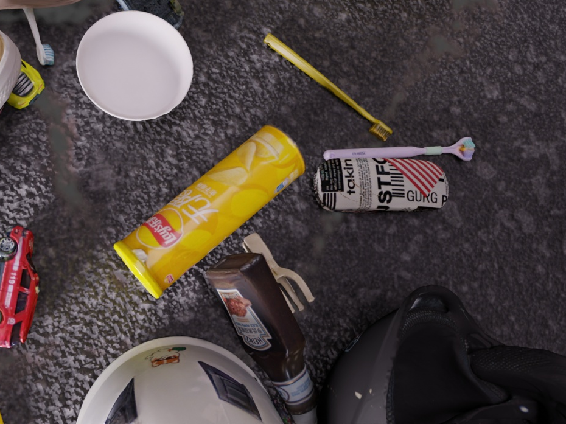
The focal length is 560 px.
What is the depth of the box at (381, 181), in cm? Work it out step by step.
Opposite edges: (314, 185), (448, 183)
Physical size across the view: about 15.5 cm
Size in the image = sqrt((448 - 314)^2 + (185 - 183)^2) = 134 px
Depth = focal length * physical size / size in the image = 560 * 15.5 / 134 = 64.8 cm
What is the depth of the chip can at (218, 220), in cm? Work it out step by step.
Opposite edges: (132, 273), (292, 140)
Physical size across the view: about 22.1 cm
Size in the image = sqrt((292 - 132)^2 + (273 - 140)^2) = 208 px
Depth = focal length * physical size / size in the image = 560 * 22.1 / 208 = 59.5 cm
